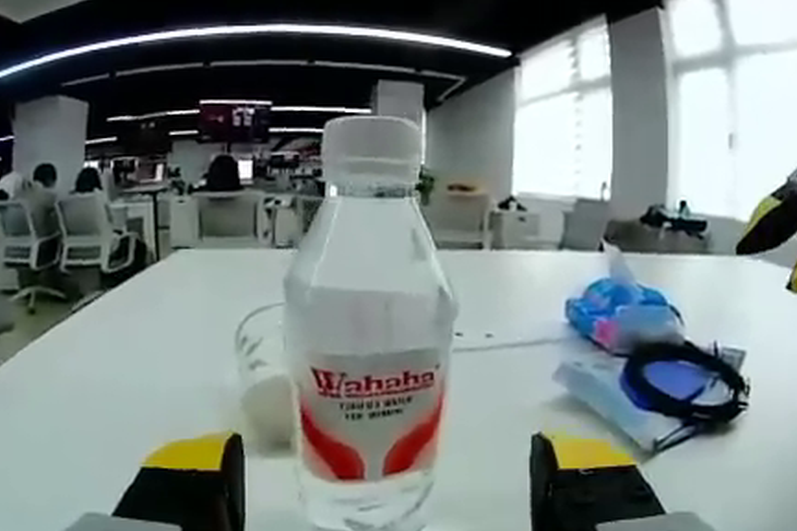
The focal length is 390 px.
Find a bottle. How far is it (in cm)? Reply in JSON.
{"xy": [369, 295], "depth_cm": 10.7}
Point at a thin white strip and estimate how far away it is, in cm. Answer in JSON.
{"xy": [253, 28], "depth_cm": 352.2}
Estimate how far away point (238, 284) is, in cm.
57.6
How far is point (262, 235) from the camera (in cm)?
251.4
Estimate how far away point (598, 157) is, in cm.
333.5
